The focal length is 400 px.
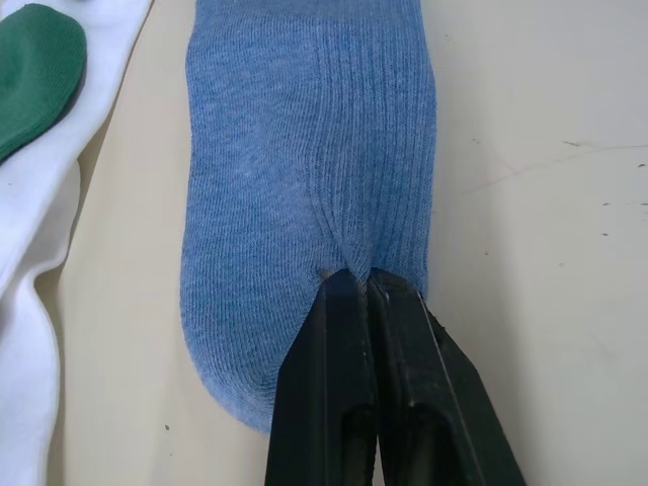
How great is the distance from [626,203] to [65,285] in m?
0.164

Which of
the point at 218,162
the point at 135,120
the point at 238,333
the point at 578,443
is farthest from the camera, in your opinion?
the point at 135,120

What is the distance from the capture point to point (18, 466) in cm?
10.8

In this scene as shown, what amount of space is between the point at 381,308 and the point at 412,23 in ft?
0.290

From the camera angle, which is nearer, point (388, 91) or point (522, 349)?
point (522, 349)

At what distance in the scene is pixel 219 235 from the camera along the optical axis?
0.359ft

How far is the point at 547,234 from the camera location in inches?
3.69

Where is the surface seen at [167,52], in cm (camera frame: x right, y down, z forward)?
(-6.5, -7.9, 16.4)

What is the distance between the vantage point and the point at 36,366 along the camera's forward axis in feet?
0.392

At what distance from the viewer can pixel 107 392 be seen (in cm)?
11.3

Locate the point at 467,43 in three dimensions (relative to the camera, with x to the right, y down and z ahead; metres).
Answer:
(0.043, -0.059, 0.117)

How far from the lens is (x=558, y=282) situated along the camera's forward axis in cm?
8.9

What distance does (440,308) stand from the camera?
9.4 cm

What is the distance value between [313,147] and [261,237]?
0.028 m

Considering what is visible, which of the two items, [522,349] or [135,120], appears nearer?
[522,349]

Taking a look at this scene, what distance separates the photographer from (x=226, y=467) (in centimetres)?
9.4

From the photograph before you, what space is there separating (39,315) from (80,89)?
0.320 ft

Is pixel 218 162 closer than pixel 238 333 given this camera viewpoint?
No

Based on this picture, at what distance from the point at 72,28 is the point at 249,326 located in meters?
0.174

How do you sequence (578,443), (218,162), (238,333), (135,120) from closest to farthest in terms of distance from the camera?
1. (578,443)
2. (238,333)
3. (218,162)
4. (135,120)

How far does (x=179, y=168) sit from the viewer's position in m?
0.136

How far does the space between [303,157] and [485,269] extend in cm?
5.4

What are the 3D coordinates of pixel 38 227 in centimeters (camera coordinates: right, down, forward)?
(-9.7, -0.5, 13.4)
